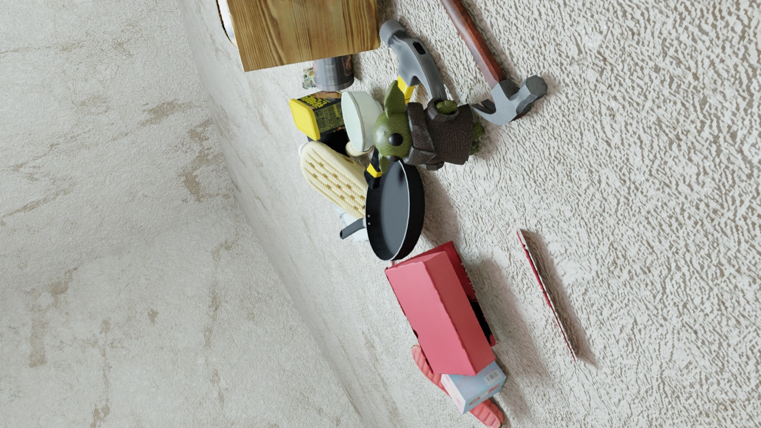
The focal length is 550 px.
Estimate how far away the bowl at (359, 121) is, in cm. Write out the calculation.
Opposite edges: (362, 91), (362, 152)
Actual size ≈ 11.8 cm
Size in pixels = 152 − 91 = 61 px
Depth = focal length × actual size / size in pixels = 550 × 11.8 / 61 = 106.4 cm
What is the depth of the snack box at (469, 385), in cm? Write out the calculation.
Opposite edges: (449, 396), (498, 366)
Actual size ≈ 11.0 cm
Size in pixels = √((498 − 449)² + (396 − 366)²) = 57 px
Depth = focal length × actual size / size in pixels = 550 × 11.0 / 57 = 106.1 cm
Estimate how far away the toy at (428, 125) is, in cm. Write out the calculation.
Opposite edges: (378, 115), (478, 148)
Actual size ≈ 14.9 cm
Size in pixels = √((478 − 378)² + (148 − 115)²) = 105 px
Depth = focal length × actual size / size in pixels = 550 × 14.9 / 105 = 78.0 cm
